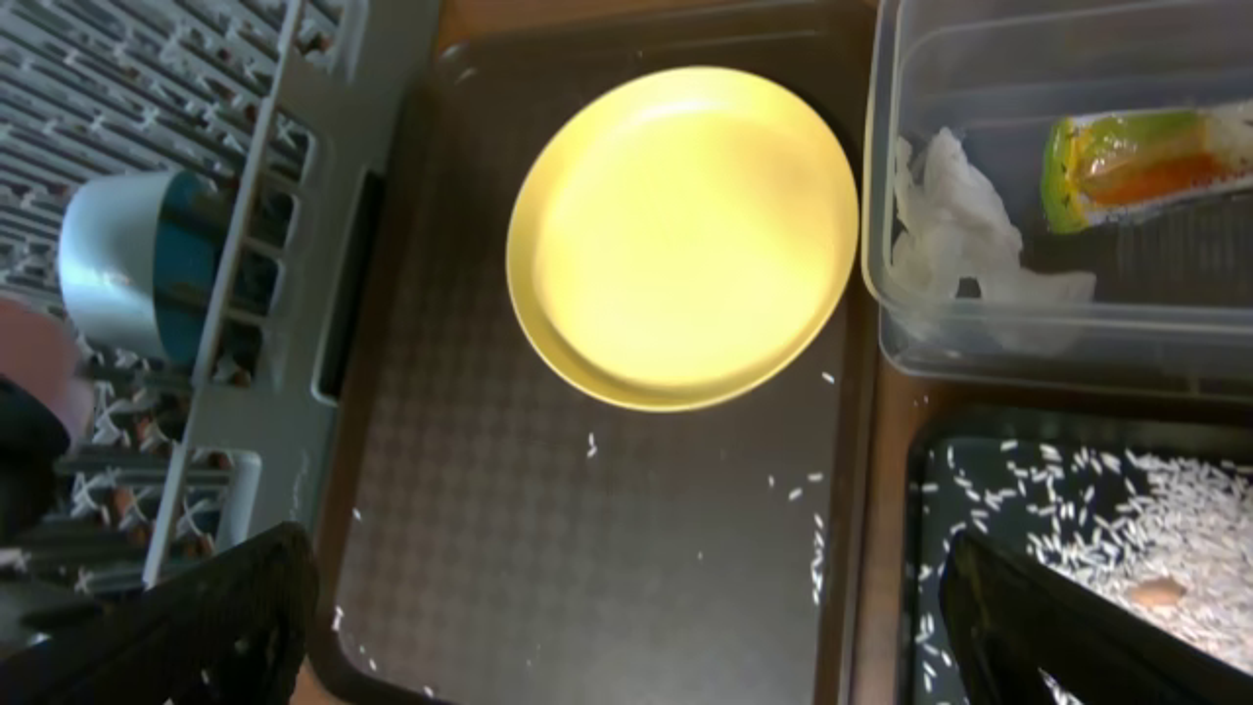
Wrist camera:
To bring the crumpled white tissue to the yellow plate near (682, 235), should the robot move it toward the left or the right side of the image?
left
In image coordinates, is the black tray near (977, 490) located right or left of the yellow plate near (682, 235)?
right
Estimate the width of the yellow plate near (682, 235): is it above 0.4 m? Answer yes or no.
No
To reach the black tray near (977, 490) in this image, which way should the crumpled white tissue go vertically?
down
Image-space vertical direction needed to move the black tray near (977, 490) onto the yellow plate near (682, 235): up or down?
up
